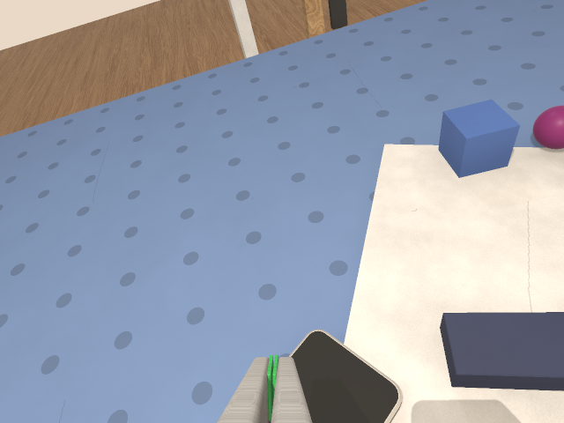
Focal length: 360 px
Of the block located at (505,350) and the cube located at (477,137), the one sitting further away is the cube.
Between the surface at (192,139) and the surface at (499,364), the one more in the foreground is the surface at (499,364).
From the camera's viewpoint, the farther of the surface at (540,248) and the ball located at (550,128) is the ball located at (550,128).
From the lens, the surface at (492,152) is about 30.2cm away.
Between the surface at (399,185) and the surface at (270,96), the nearer to the camera turns out to be the surface at (399,185).
